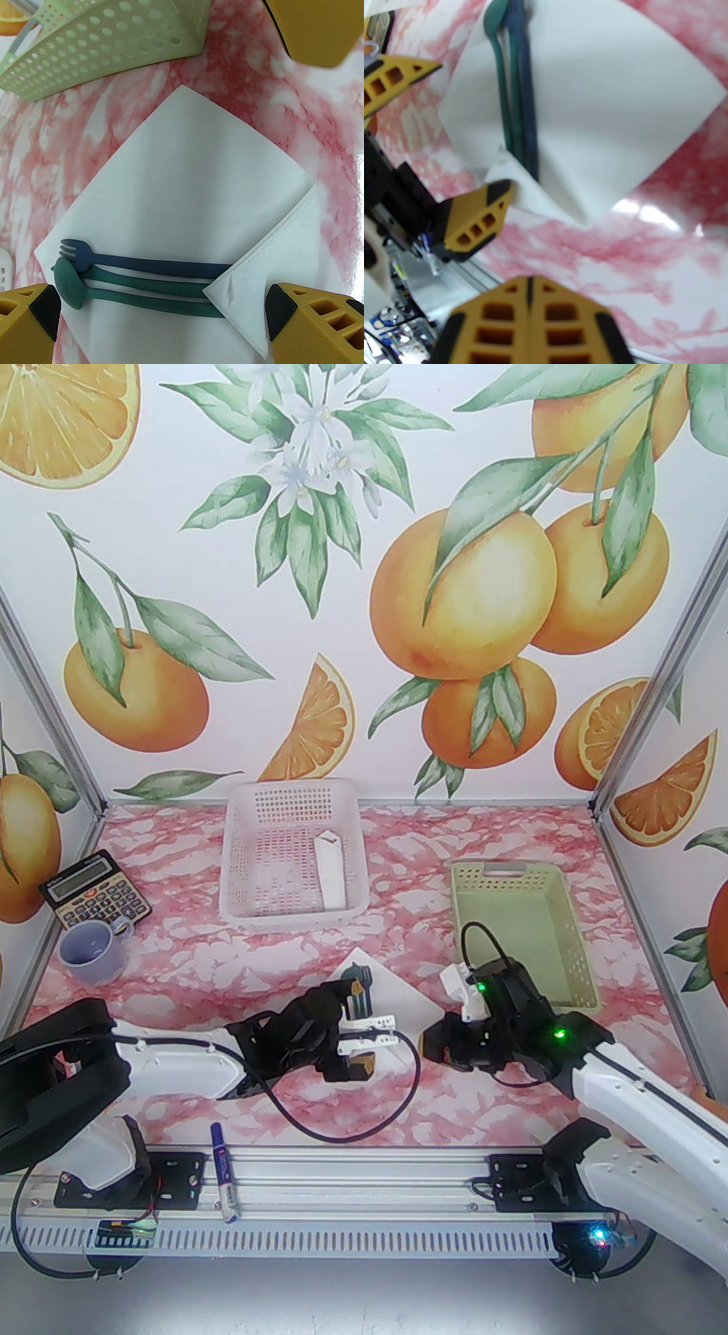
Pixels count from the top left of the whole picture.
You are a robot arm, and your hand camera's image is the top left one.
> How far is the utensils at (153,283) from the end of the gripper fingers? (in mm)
The gap between the jaw tips and the utensils at (153,283) is about 44mm.
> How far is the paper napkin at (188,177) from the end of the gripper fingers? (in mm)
The gap between the jaw tips and the paper napkin at (188,177) is about 78mm.
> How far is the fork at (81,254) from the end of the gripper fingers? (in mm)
The gap between the jaw tips and the fork at (81,254) is about 78mm.
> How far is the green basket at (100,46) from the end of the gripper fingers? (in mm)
The gap between the jaw tips and the green basket at (100,46) is about 191mm.
